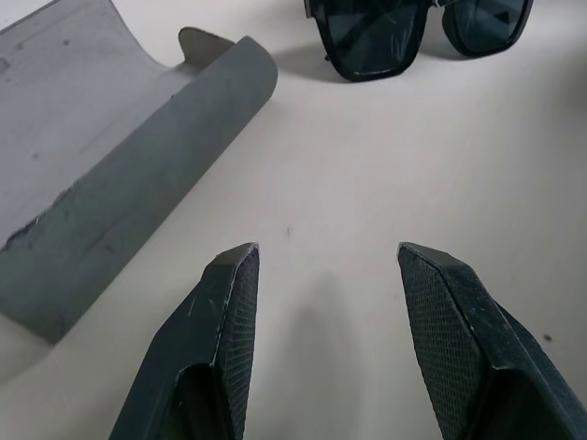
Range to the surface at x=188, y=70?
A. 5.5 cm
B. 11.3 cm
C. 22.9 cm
C
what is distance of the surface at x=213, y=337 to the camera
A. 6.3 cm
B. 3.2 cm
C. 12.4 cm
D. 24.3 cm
A
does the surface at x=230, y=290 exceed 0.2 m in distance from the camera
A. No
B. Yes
A
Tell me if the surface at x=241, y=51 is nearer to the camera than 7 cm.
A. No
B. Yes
A
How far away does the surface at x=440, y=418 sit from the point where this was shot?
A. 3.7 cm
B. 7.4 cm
B
